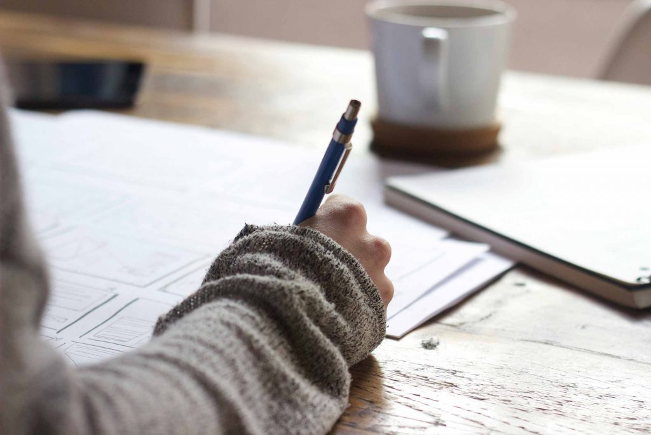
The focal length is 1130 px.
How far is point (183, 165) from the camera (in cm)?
78.5
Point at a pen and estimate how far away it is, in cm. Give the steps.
Location: (330, 162)
Endpoints: (297, 223), (358, 102)
Apparent span = sqrt((358 - 297)^2 + (223 - 102)^2) = 136 px
True span: about 6.7 cm
Distance from the camera = focal length * true span / apparent span = 1130 * 6.7 / 136 = 55.7 cm
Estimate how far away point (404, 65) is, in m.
0.800
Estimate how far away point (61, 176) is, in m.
0.756
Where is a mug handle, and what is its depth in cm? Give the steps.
Location: (434, 65)
Endpoints: (433, 107), (435, 27)
Apparent span = sqrt((435 - 433)^2 + (107 - 27)^2) = 80 px
True span: about 5.6 cm
Distance from the camera = focal length * true span / apparent span = 1130 * 5.6 / 80 = 79.1 cm
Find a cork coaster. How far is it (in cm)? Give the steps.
Location: (432, 141)
Endpoints: (374, 139), (497, 143)
Apparent span = sqrt((497 - 374)^2 + (143 - 139)^2) = 123 px
True span: about 9.1 cm
Distance from the camera = focal length * true span / apparent span = 1130 * 9.1 / 123 = 83.6 cm
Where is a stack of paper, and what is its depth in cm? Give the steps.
Location: (187, 213)
Endpoints: (31, 209), (508, 263)
Apparent span = sqrt((508 - 31)^2 + (263 - 209)^2) = 480 px
True span: about 29.1 cm
Distance from the camera = focal length * true span / apparent span = 1130 * 29.1 / 480 = 68.5 cm
